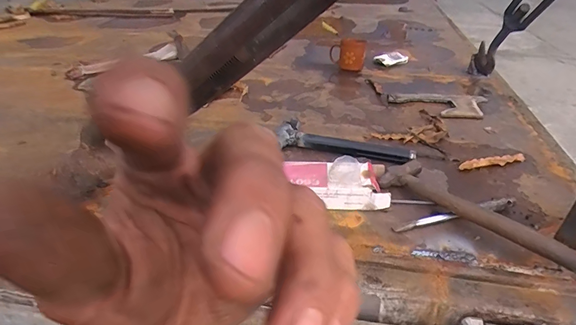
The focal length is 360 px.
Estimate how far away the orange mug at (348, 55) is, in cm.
104.6
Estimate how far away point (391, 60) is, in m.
1.083
